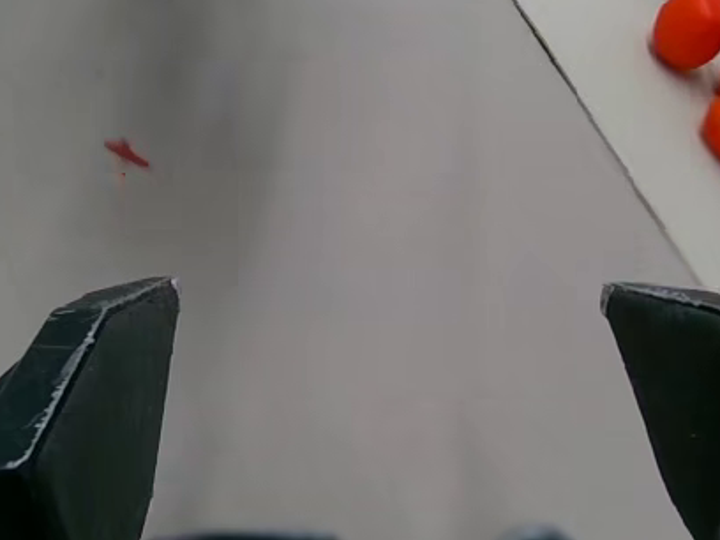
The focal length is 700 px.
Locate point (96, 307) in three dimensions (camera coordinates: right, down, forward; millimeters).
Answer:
(-29, 4, 77)

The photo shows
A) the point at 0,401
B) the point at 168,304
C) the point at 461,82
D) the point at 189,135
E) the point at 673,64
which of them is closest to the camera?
the point at 0,401

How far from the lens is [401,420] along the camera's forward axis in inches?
7.53

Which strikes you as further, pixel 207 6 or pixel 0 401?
pixel 207 6

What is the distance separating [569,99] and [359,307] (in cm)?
18.0

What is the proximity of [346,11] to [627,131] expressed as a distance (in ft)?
0.479

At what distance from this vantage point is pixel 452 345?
21.1 centimetres

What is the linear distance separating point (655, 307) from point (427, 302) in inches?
5.05

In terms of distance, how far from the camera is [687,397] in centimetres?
8.3

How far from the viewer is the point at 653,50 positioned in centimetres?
38.8

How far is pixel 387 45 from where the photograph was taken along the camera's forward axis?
0.285 metres

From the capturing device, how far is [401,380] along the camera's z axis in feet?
0.651

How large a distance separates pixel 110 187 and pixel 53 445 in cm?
14.8

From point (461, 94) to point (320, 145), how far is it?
3.25 inches

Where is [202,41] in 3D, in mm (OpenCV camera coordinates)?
(-55, -80, 241)

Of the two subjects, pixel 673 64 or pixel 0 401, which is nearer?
pixel 0 401

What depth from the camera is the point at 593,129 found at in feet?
1.058

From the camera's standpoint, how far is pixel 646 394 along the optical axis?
0.308ft

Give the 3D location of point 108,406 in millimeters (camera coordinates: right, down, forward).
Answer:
(-26, 14, 72)

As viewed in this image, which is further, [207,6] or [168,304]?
[207,6]

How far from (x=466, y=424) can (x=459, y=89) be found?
0.499ft

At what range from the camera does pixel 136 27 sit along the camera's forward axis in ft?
0.762

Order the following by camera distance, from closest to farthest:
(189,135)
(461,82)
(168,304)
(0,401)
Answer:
1. (0,401)
2. (168,304)
3. (189,135)
4. (461,82)
